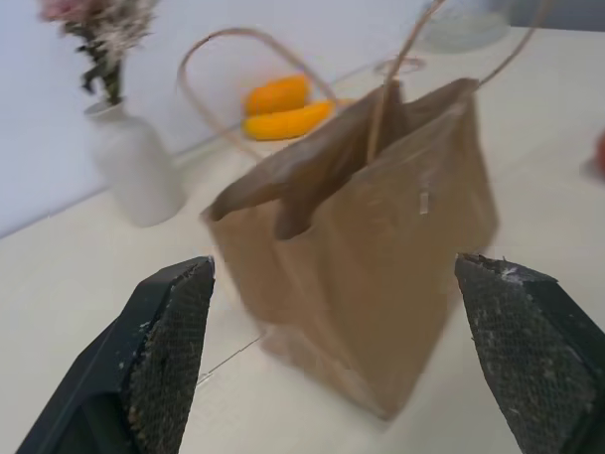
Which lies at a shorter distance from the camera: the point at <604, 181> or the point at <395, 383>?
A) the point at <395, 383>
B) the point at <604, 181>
A)
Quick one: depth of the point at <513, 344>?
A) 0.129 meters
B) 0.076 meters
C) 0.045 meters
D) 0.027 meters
B)
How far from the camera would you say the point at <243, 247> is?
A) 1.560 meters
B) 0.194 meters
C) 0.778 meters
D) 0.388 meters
B)
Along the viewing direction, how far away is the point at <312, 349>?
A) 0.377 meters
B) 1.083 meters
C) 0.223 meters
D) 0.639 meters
C)
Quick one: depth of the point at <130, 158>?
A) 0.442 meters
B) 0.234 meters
A)
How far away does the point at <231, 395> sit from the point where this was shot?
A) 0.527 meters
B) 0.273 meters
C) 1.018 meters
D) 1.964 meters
B)
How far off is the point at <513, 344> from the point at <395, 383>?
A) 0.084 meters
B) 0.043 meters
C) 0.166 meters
C)
